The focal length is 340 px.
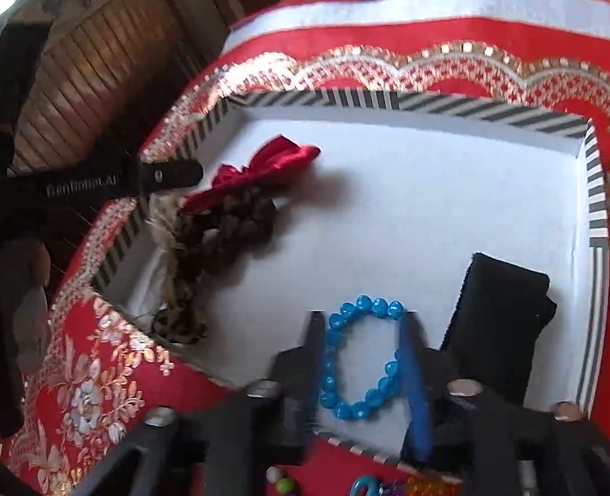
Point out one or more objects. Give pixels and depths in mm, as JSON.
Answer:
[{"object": "striped-rim box", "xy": [595, 197], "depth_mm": 141}]

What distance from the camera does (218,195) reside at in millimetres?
249

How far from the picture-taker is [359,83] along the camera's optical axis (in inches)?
10.92

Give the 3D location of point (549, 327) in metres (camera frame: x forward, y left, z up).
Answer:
(0.144, -0.126, -0.044)

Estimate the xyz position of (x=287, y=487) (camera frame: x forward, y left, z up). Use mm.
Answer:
(146, 14, -123)

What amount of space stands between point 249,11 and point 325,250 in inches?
25.50

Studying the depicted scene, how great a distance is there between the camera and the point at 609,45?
6.78 inches

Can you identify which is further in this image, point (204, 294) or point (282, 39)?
point (282, 39)

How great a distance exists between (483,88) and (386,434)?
254 mm

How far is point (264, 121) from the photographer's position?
0.325 metres

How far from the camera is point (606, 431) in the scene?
0.104 meters

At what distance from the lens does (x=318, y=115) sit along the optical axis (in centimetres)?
28.9

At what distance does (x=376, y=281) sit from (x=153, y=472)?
0.537 feet

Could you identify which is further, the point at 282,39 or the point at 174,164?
the point at 282,39

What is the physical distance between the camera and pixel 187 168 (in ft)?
0.651

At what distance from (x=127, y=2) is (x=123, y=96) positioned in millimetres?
166

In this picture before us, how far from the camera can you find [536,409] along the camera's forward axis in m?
0.127

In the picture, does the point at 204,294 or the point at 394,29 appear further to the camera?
the point at 394,29
